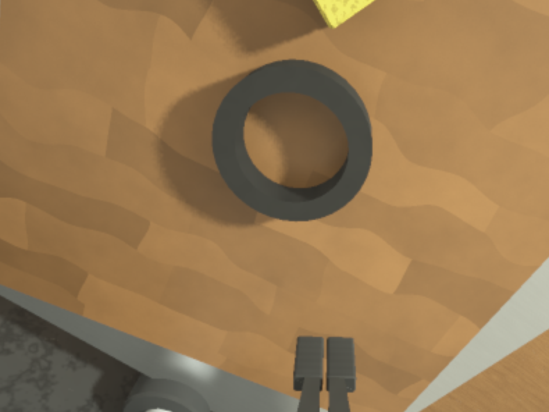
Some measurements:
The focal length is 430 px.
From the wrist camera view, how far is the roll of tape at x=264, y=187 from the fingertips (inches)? roughly 7.0 inches
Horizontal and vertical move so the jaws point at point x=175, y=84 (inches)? Roughly 4.1 inches left and 2.2 inches up.
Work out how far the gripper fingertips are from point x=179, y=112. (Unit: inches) That's about 8.6 inches.
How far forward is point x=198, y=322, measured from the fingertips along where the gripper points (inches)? About 7.8 inches.
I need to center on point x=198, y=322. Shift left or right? Left, as far as I can tell.
